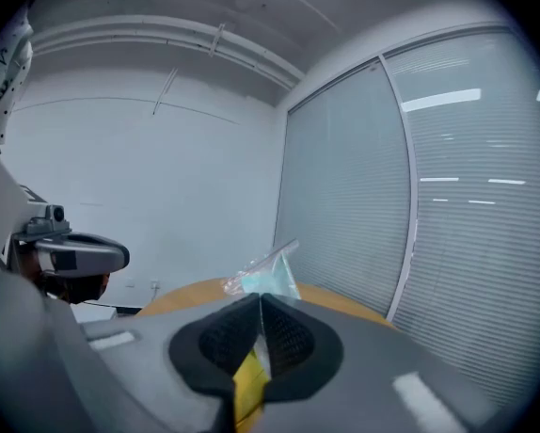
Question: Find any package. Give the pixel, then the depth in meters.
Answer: (x=263, y=274), 0.114 m

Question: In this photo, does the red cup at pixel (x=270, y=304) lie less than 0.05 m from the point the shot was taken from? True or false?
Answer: not found

